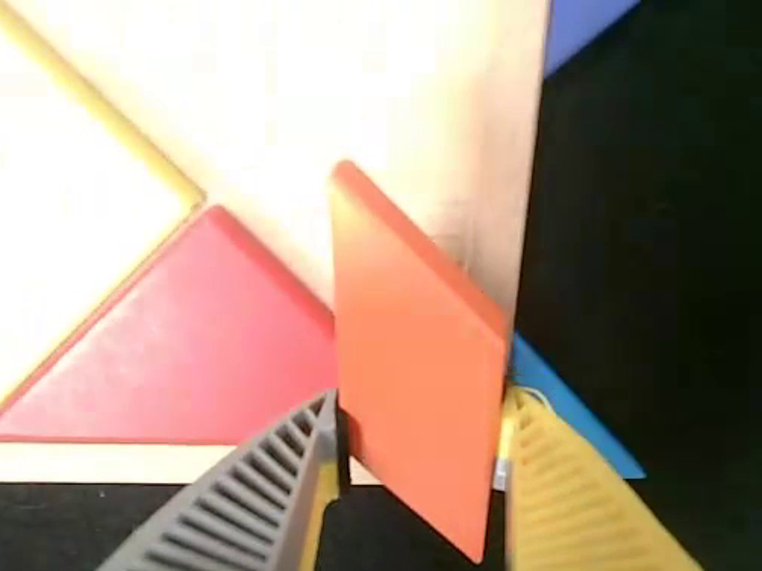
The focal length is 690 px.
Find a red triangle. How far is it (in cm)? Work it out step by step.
Pixel: (214, 341)
Edges: (94, 314), (223, 443)
Apparent span = √((223 - 94)² + (443 - 314)²) = 182 px
True span ≈ 3.6 cm
Depth = focal length × true span / apparent span = 690 × 3.6 / 182 = 13.6 cm
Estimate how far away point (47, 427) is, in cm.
14.1
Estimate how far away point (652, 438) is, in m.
0.157
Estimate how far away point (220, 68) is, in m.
0.121
